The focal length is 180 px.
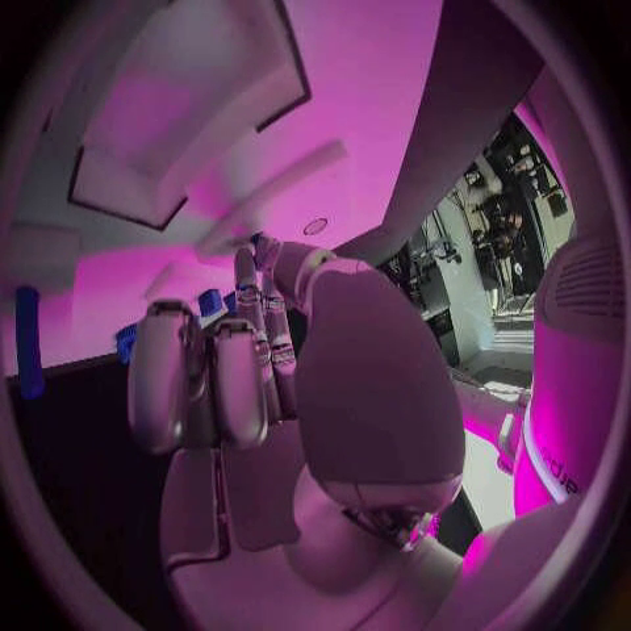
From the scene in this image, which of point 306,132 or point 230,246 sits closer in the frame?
point 306,132

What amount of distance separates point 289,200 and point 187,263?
8.3cm

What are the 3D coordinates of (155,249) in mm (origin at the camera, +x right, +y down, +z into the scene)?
(-94, -32, 80)

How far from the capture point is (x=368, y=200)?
0.495ft

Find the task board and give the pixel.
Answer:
[381,78]

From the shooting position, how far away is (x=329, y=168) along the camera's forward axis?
0.292ft

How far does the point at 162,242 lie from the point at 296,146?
0.09 metres

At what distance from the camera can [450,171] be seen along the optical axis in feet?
0.47

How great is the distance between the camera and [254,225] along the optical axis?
0.11 metres

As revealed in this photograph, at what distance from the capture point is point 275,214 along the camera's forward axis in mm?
108

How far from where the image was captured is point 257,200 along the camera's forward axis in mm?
90

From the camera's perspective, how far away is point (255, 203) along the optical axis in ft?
0.30

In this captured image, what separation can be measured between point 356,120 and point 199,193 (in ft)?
0.27

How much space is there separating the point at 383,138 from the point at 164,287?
0.18 metres

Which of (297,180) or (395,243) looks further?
(395,243)

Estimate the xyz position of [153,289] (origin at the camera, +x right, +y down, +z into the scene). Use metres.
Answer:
(-0.130, -0.017, 0.110)

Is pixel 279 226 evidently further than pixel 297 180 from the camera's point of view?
Yes

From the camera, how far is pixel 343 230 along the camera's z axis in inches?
7.66
